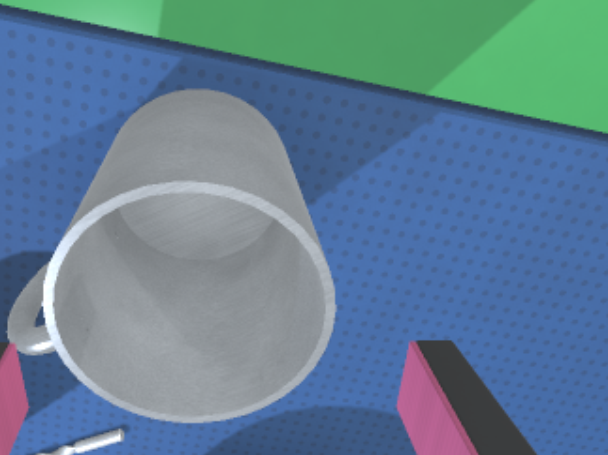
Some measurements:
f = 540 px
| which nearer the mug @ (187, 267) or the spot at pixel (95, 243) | The spot at pixel (95, 243). |
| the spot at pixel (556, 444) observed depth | 37 cm. |
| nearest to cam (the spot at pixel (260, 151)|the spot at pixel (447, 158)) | The spot at pixel (260, 151). |
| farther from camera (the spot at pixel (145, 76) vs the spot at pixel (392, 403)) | The spot at pixel (392, 403). |
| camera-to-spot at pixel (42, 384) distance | 29 cm. |
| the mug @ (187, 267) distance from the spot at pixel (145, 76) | 9 cm. |
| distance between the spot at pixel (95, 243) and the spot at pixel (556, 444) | 32 cm. |
